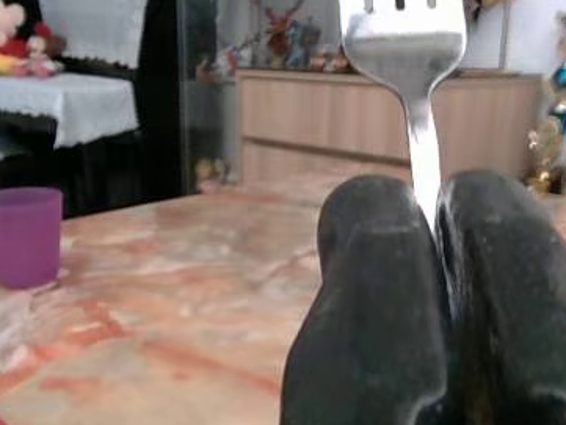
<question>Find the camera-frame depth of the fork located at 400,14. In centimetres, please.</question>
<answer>~11.5 centimetres.</answer>
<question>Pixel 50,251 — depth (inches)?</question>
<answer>~24.0 inches.</answer>
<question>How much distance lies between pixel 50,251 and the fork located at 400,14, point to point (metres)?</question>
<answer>~0.552 metres.</answer>
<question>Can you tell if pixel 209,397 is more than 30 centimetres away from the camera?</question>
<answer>Yes.</answer>
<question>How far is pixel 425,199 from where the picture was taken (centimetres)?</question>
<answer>~10.0 centimetres.</answer>
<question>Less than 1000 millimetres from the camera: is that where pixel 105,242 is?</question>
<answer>Yes.</answer>
